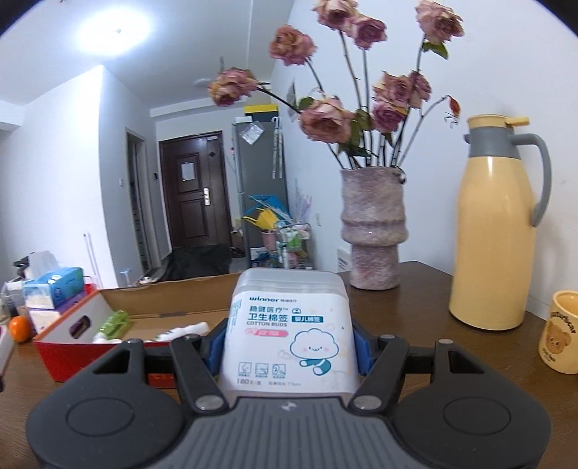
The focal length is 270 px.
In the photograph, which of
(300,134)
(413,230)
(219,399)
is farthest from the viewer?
(300,134)

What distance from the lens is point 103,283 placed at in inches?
94.48

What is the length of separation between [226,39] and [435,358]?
3.261 meters

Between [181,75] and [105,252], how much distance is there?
2515 mm

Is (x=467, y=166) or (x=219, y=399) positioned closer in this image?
(x=219, y=399)

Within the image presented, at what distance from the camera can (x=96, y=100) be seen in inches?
75.58

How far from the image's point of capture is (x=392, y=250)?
1.667ft

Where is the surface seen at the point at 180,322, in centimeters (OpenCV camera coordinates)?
(-20.2, 11.4, 45.7)

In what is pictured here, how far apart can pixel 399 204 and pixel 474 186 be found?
0.584ft

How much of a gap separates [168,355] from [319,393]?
5.6 cm

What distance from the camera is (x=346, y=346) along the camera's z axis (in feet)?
0.340

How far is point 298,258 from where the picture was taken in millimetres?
2163

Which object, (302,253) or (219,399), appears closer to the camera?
(219,399)

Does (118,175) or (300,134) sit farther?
(118,175)

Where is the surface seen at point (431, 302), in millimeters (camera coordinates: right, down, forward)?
(256, 76, 437)

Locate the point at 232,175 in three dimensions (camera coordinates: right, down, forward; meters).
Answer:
(-1.021, -1.502, 4.498)

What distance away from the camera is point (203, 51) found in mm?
2289

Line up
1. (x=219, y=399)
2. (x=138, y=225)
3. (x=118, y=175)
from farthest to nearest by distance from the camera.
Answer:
(x=138, y=225) > (x=118, y=175) > (x=219, y=399)

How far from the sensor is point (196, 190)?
444.5cm

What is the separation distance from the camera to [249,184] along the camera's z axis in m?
2.964

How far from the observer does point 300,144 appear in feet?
6.978

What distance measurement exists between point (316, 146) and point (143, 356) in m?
1.836

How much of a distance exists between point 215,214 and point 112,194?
222.3 cm
